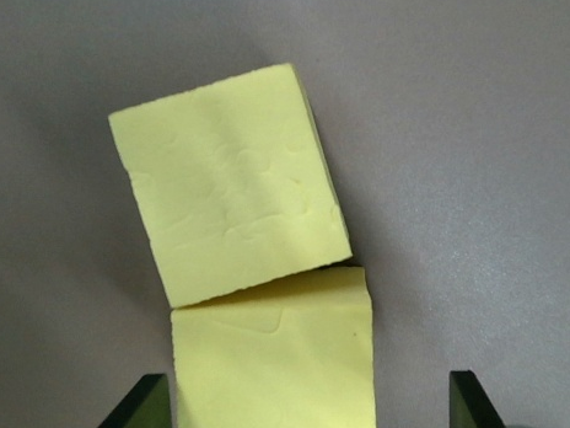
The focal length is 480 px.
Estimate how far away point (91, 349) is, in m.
0.204
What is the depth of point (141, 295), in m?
0.203
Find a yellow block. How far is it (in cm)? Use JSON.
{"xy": [274, 356], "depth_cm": 14.3}
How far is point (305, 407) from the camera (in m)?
0.144
